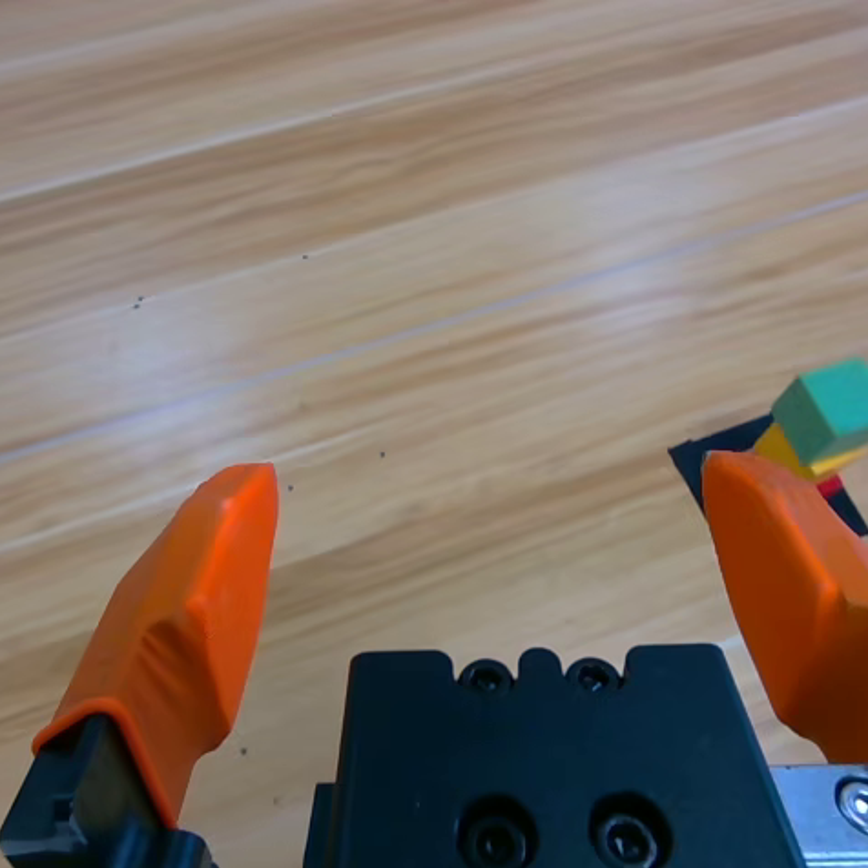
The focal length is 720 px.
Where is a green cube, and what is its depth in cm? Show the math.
Location: (836, 409)
Opposite edges: (811, 373), (857, 448)
Span in the image = sqrt((857 - 811)^2 + (448 - 373)^2) = 88 px
Actual span: about 4.9 cm
Depth = focal length * actual span / span in the image = 720 * 4.9 / 88 = 40.1 cm
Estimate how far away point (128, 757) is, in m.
0.081
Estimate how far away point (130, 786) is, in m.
0.080
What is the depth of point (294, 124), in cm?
63.9
